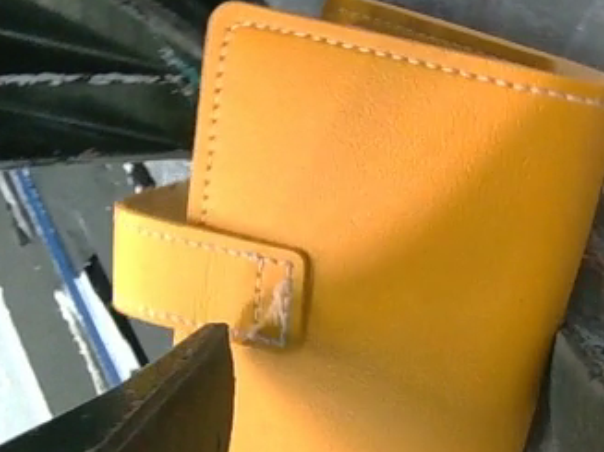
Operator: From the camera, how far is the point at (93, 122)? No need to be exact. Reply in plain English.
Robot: I'd estimate 18 centimetres.
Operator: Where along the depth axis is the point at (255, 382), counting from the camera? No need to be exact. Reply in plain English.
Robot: 15 centimetres from the camera.
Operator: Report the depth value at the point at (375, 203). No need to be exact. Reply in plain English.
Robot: Looks like 14 centimetres.
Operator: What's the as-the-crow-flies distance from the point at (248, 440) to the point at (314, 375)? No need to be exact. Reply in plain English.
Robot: Estimated: 2 centimetres.
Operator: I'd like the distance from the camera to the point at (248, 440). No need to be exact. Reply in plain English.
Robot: The point at (248, 440) sits about 16 centimetres away.
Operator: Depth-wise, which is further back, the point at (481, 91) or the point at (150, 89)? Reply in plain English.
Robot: My answer is the point at (150, 89).
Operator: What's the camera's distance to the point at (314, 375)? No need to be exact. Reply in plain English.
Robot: It's 15 centimetres away.
